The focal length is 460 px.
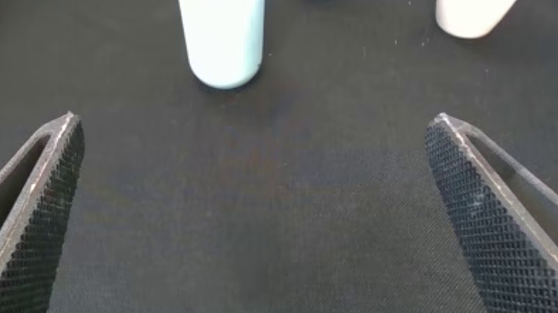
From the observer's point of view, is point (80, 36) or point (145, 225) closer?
point (145, 225)

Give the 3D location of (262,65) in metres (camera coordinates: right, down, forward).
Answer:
(-0.017, -0.085, 0.432)

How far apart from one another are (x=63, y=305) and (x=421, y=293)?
0.229 metres

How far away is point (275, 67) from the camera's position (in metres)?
0.431

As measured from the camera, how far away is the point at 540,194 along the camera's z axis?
10.4 centimetres

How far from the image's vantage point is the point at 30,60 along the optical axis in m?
0.431

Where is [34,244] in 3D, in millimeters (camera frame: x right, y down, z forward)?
(-51, 18, 89)

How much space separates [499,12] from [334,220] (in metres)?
0.254

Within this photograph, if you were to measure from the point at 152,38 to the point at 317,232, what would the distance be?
0.878ft

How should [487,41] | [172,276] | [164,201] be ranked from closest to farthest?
[172,276]
[164,201]
[487,41]

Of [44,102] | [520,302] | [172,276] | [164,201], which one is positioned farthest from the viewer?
[44,102]

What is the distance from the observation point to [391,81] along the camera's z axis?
0.422 metres

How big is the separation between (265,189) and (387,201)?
0.287ft

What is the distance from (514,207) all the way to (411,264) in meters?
0.225

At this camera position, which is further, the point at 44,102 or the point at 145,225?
the point at 44,102

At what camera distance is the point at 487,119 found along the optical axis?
1.300 feet

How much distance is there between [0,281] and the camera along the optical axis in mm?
75

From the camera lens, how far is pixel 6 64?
427 millimetres

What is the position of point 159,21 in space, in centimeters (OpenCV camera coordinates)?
(-12.8, -14.3, 47.2)

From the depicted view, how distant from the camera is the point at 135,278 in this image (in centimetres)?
29.6

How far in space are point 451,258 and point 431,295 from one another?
31mm

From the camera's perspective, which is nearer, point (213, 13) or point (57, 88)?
point (213, 13)

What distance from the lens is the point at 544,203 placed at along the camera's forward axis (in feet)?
0.335
